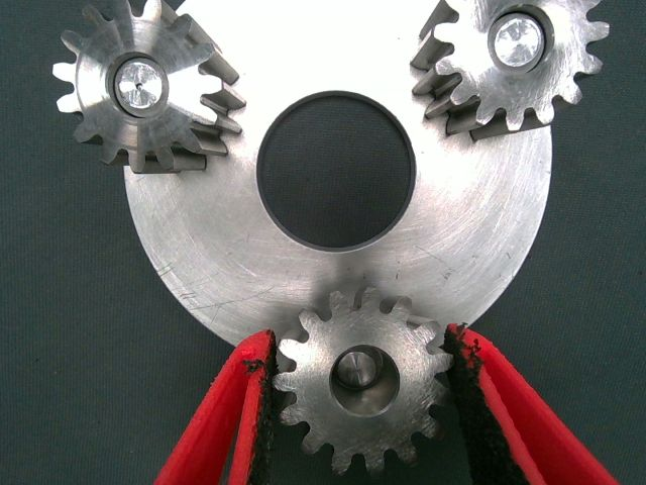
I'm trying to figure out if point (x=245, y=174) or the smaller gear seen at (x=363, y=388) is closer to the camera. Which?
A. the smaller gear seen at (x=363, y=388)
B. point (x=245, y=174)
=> A
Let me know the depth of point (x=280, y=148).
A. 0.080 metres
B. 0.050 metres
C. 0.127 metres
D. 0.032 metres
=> C
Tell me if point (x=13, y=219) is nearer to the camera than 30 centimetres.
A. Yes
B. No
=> A
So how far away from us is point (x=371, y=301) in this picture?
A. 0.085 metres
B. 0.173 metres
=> A
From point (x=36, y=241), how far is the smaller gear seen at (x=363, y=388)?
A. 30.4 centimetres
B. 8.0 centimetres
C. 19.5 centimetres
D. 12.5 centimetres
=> D
